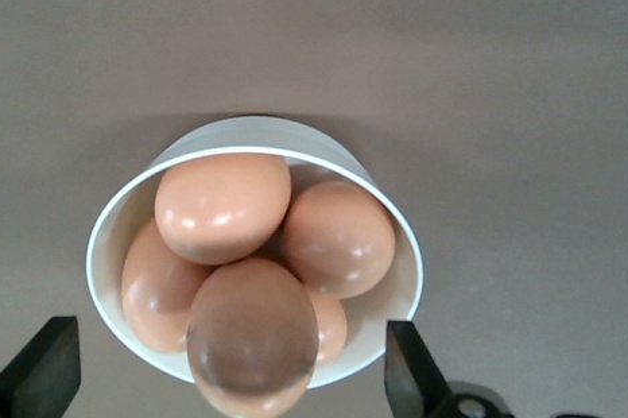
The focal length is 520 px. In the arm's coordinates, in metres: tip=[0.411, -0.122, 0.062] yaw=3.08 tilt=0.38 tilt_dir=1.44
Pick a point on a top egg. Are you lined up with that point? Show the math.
Top egg: pixel (252, 335)
Going straight down, the gripper lands at: (237, 330)
Gap right in the picture ~ 0.005 m
Gap up in the picture ~ 0.008 m
Picture right, in the arm's axes = (cos(yaw), sin(yaw)) = (cos(3.08), sin(3.08)) = (-0.998, 0.062)
Picture up, in the arm's axes = (-sin(yaw), cos(yaw)) = (-0.062, -0.998)
Move = gap right * picture right + gap up * picture up = 0.005 * (-0.998, 0.062) + 0.008 * (-0.062, -0.998) = (-0.005, -0.008) m
New position = tip + move = (0.411, -0.122) + (-0.005, -0.008) = (0.406, -0.130) m
Distance to move = sqrt((-0.005)**2 + (-0.008)**2) = 0.009 m
Lined up (within 0.02 m)? 0.009 < 0.02, so yes
